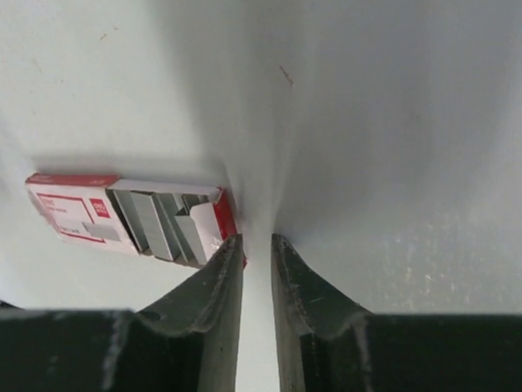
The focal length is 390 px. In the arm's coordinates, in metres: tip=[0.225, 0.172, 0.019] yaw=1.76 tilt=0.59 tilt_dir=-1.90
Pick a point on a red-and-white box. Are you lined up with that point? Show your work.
Red-and-white box: pixel (80, 206)
Where the gripper would land: (258, 239)
Error right in the picture ≈ -0.088 m
Error up in the picture ≈ -0.007 m (measured in the arm's xy plane; from this camera angle, the point appears above the landing spot)
Picture right, in the arm's axes = (cos(yaw), sin(yaw)) = (cos(1.76), sin(1.76)) = (-0.188, 0.982)
Picture up, in the arm's axes = (-sin(yaw), cos(yaw)) = (-0.982, -0.188)
Move = error right * picture right + error up * picture up = -0.088 * (-0.188, 0.982) + (-0.007) * (-0.982, -0.188) = (0.023, -0.085) m
New position = tip + move = (0.225, 0.172) + (0.023, -0.085) = (0.248, 0.087) m
Distance to move = sqrt(0.023^2 + (-0.085)^2) = 0.088 m
Lined up (within 0.02 m)? 0.088 >= 0.02, so no
